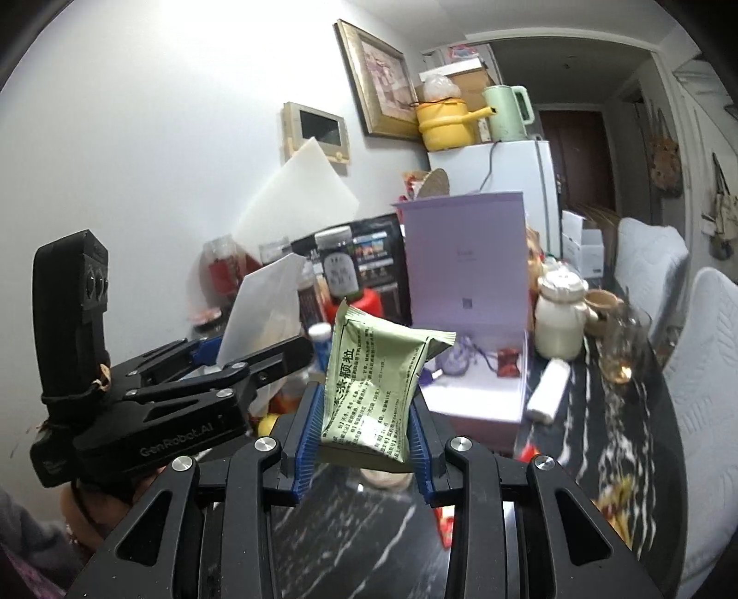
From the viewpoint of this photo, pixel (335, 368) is 0.12 metres away.
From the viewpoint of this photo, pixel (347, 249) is 0.43 metres away.
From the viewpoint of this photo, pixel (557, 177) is 2.69 metres away.
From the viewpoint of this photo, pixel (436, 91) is 0.81 metres away.
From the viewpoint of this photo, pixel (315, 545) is 0.24 metres away.
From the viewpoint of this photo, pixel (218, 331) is 0.44 metres away.
